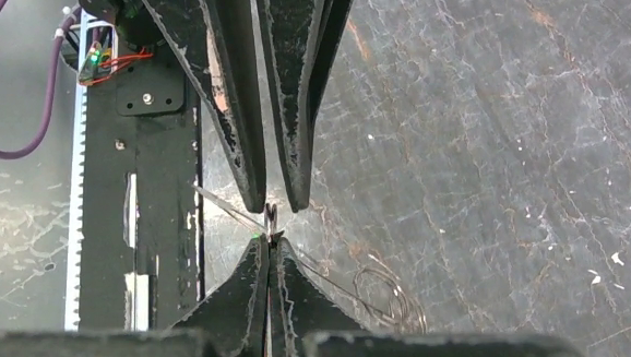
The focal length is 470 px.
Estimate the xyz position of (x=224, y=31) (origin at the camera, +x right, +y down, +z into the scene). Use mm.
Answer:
(-23, -37, 117)

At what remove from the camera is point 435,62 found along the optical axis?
0.462m

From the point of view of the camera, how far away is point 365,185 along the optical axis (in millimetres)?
433

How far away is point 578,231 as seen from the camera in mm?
415

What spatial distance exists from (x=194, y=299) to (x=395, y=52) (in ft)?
0.981

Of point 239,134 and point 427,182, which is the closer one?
point 239,134

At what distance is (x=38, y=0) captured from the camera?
1.643 ft

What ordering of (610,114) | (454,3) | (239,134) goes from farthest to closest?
(454,3), (610,114), (239,134)

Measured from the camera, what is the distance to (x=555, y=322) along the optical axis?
397 millimetres

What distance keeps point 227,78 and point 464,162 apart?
1.150ft

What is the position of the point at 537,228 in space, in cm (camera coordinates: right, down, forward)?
(18.8, 4.3, 41.7)

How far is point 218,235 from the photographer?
426 millimetres

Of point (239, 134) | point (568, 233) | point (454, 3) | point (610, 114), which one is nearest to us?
point (239, 134)

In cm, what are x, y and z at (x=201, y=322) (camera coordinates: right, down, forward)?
(-2.0, 2.5, 7.9)

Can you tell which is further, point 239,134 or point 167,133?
point 167,133

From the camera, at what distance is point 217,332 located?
7.4 cm

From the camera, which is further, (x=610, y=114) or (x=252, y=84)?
(x=610, y=114)

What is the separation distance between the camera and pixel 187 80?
1.528ft

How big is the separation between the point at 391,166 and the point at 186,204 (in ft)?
0.631

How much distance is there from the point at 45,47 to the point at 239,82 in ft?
1.523

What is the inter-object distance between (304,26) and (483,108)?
0.370m

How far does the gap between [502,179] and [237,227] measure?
239mm

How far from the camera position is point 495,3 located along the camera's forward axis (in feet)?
1.562
